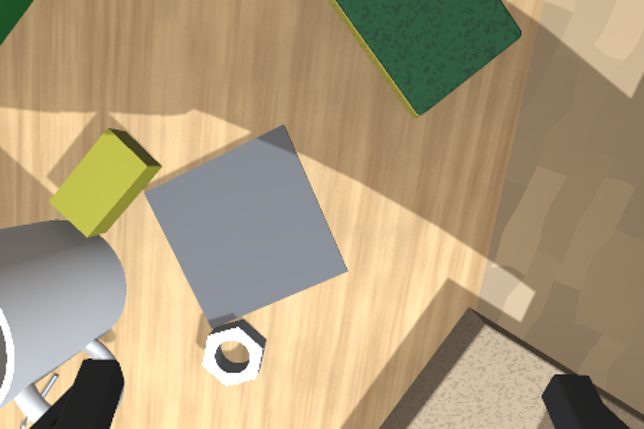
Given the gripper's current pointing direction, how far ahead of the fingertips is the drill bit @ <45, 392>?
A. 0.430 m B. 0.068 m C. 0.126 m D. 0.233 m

C

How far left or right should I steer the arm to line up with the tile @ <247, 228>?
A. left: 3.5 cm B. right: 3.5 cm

A

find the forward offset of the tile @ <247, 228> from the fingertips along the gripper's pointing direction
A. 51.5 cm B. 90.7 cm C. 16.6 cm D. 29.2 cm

C

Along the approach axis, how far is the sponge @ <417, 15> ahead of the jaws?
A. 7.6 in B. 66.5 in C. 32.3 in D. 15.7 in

A

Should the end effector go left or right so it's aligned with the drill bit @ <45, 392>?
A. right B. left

B

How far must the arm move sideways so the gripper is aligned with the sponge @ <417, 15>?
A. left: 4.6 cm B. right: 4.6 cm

B

